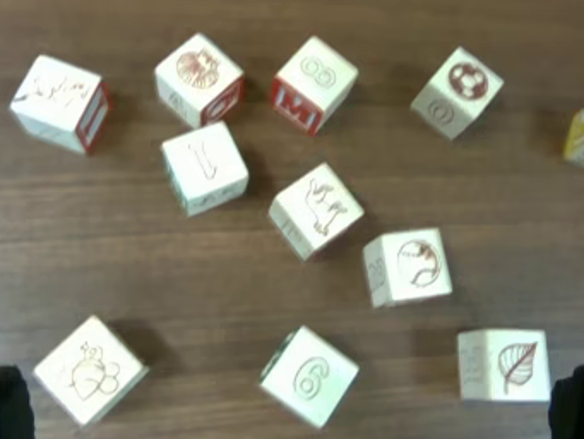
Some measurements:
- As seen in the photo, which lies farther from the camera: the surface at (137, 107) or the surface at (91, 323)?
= surface at (137, 107)
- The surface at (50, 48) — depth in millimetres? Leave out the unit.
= 292
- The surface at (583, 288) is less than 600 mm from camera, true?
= yep
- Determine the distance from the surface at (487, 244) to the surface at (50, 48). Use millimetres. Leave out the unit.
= 254
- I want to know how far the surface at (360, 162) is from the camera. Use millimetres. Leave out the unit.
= 299
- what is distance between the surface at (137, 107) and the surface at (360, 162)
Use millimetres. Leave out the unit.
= 121
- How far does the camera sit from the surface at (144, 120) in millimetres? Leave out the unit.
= 288
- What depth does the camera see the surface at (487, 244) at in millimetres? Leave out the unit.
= 296
